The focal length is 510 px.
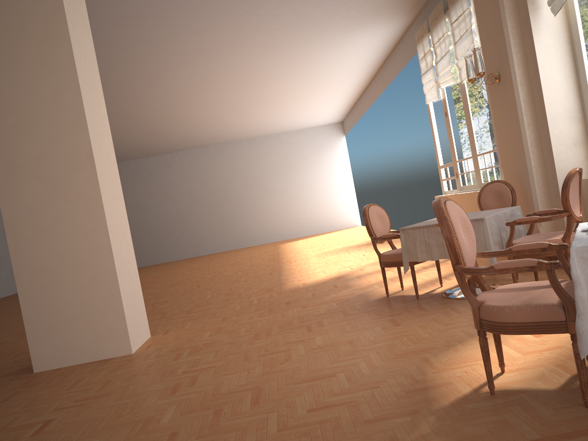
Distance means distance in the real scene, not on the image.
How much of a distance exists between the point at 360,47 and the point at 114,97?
202 inches

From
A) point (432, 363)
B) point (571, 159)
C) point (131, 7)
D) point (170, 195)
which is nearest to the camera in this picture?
point (432, 363)

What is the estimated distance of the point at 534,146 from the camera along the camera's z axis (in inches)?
193

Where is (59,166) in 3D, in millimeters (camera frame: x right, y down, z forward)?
(-2085, -532, 4526)

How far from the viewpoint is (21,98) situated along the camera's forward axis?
14.8 ft

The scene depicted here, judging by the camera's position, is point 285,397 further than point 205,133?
No

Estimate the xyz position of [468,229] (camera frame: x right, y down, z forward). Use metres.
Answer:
(0.86, 0.02, 2.51)

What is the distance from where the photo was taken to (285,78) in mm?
11583

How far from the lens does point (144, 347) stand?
4752 mm

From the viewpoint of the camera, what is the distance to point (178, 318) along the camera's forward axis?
19.7 feet

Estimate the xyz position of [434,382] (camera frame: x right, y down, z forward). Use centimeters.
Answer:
(72, 80, 261)

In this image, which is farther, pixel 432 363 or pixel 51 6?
pixel 51 6

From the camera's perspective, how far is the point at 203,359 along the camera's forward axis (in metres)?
3.93

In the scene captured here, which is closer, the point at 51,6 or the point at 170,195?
the point at 51,6

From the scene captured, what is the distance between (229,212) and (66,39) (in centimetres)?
1471

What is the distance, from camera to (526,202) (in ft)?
16.7

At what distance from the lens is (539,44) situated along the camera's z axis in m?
4.69

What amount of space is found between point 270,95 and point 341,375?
35.5 ft

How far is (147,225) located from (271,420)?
17447 millimetres

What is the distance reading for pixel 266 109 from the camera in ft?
47.8

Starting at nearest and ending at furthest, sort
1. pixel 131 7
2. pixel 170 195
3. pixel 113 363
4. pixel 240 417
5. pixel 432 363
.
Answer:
1. pixel 240 417
2. pixel 432 363
3. pixel 113 363
4. pixel 131 7
5. pixel 170 195

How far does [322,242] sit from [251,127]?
5.04 m

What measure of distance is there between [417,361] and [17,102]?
13.1 feet
